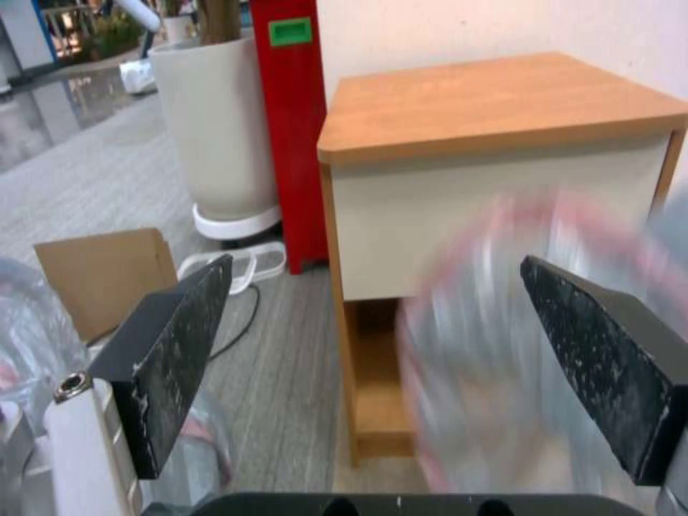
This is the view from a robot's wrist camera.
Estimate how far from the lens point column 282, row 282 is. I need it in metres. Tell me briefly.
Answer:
The camera sees point column 282, row 282 at a depth of 1.024m.
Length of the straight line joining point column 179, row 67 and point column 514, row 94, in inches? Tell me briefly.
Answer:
Measured in 3D, the distance from point column 179, row 67 to point column 514, row 94 is 31.9in.
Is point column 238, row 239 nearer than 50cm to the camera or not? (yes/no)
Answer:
No
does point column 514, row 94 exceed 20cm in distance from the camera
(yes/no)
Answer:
Yes
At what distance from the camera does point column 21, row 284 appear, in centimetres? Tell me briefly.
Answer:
The distance from the camera to point column 21, row 284 is 69.6cm.
